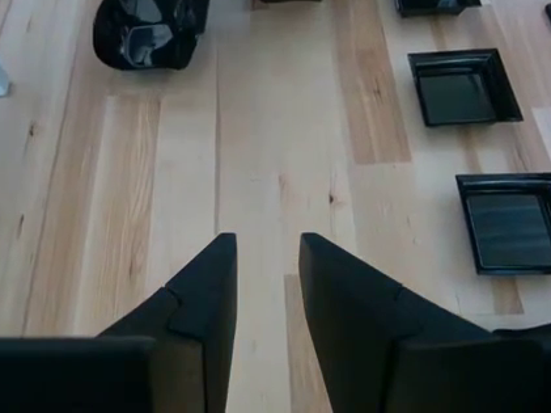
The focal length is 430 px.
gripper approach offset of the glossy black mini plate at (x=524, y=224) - 5.3 inches
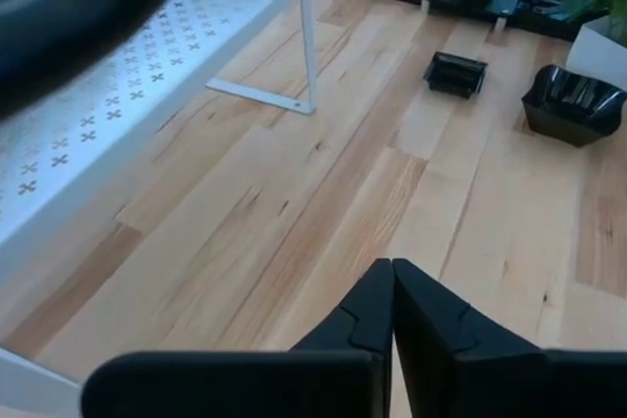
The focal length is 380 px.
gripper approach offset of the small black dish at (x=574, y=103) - 12.0 inches
